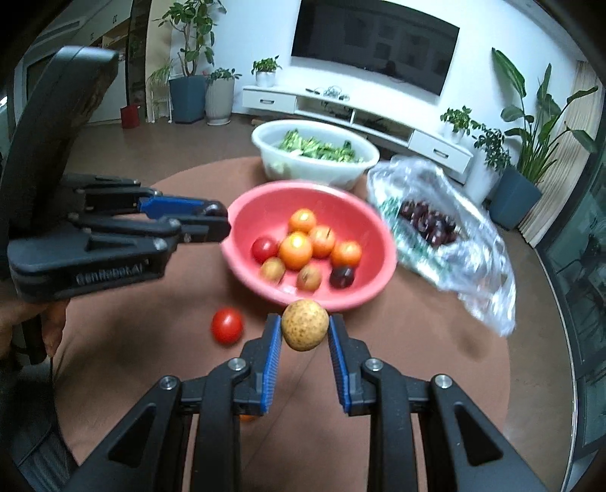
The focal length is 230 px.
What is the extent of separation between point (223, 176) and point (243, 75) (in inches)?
88.37

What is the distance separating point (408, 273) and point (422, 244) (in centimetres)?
5.1

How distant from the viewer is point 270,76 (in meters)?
1.652

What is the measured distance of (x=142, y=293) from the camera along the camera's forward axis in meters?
0.228

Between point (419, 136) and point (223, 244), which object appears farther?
point (419, 136)

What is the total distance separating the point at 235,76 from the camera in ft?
5.634

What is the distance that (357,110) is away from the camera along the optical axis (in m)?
1.949

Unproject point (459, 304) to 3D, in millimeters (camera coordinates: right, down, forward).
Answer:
(230, 63, 287)

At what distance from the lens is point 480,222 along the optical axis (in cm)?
27.3

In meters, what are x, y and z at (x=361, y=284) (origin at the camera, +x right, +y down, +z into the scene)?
(0.062, 0.025, 0.249)

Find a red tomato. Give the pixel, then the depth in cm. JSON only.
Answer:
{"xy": [226, 326], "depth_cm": 18.8}

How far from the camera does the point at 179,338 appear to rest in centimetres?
20.4

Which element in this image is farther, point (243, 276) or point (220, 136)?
point (220, 136)

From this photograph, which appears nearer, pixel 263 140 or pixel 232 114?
pixel 263 140

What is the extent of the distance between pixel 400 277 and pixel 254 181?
0.310 meters

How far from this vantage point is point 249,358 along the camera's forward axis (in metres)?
0.081

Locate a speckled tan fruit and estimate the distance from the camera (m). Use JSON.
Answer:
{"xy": [305, 330], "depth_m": 0.107}

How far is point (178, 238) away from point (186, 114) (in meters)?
2.623

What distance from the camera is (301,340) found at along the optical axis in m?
0.109

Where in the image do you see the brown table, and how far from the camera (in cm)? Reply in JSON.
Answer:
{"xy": [417, 360], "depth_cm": 21.8}
